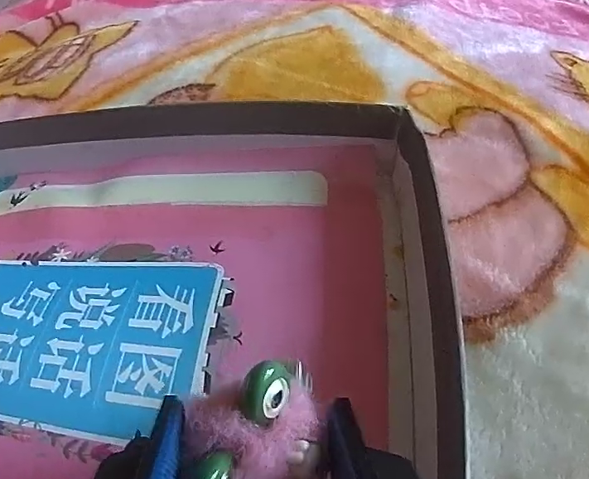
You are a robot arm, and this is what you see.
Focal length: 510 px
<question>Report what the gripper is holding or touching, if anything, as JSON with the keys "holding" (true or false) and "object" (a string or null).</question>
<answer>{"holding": true, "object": "fuzzy pink toy with green eyes"}</answer>
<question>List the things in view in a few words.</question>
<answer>Fuzzy pink toy, gripper fingers, dark-rimmed box, pink printed surface with blue panel, patterned blanket</answer>
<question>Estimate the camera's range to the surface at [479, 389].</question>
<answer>6.7 inches</answer>
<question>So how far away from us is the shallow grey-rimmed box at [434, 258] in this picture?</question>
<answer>6.9 inches</answer>
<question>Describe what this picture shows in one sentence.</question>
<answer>A gripper holds a fuzzy pink toy with bulging green eyes over a shallow, dark-rimmed box with a pink interior and a blue panel of mirrored Chinese characters, all resting on a plush patterned blanket.</answer>
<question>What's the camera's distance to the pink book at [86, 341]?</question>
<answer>7.2 inches</answer>
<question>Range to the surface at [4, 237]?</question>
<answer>9.3 inches</answer>
